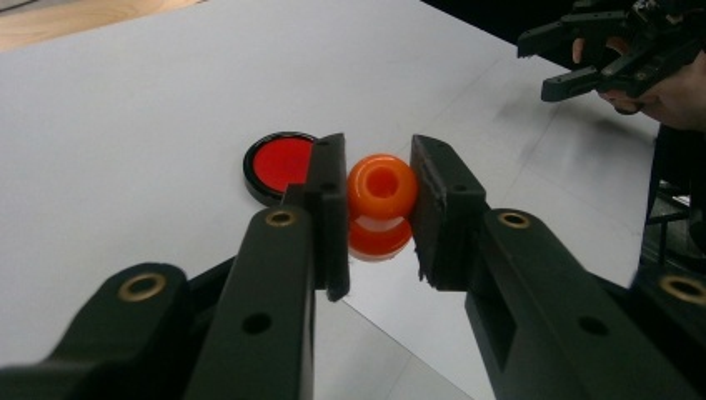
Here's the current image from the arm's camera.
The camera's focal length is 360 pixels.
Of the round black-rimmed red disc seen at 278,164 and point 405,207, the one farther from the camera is the round black-rimmed red disc seen at 278,164.
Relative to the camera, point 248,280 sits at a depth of 2.4 inches.
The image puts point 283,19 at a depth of 16.4 inches.
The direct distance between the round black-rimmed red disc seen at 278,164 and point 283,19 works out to 9.8 inches.
